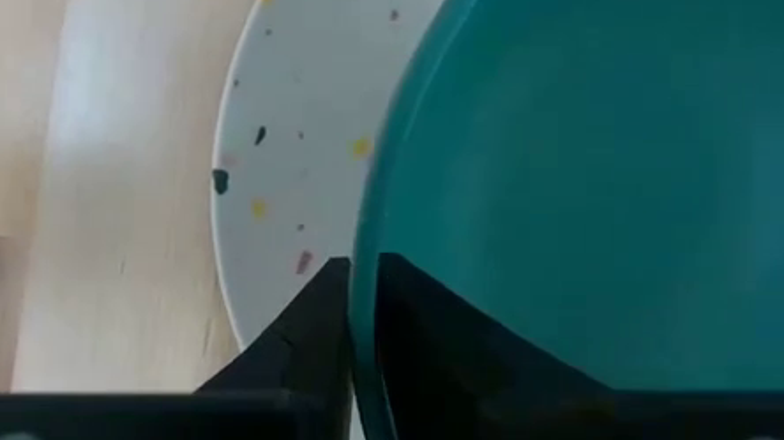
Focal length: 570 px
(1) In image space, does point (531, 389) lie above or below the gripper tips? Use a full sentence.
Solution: Point (531, 389) appears below the gripper tips in the photo.
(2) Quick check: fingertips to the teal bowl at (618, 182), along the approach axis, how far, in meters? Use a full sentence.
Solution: In the gripper's forward direction, the gap from the tips to the teal bowl at (618, 182) measures 0.016 m.
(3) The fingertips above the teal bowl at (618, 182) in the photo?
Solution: No.
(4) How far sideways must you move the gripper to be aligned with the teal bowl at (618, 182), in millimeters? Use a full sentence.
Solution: In the left-right direction, the teal bowl at (618, 182) is displaced from the claw by 55 mm to the right.
